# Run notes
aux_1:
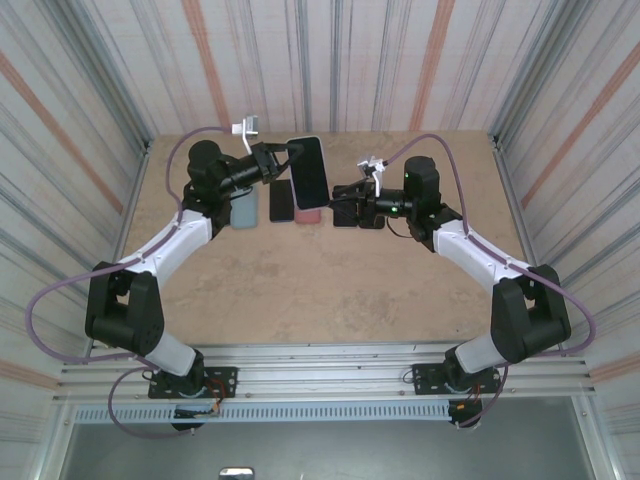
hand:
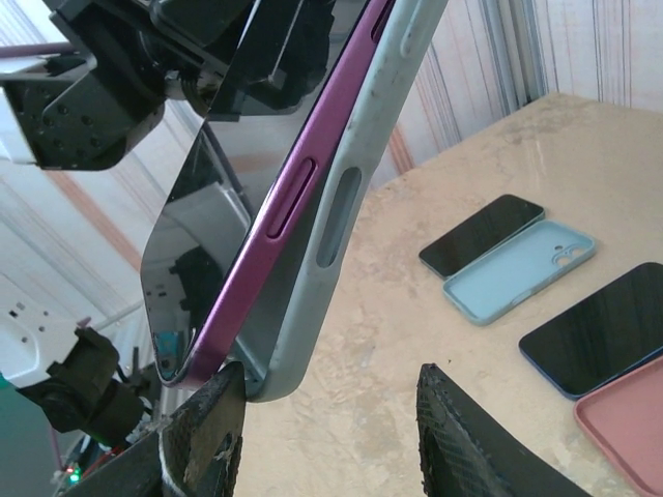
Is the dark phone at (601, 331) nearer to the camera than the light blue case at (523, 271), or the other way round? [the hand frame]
Should be the dark phone.
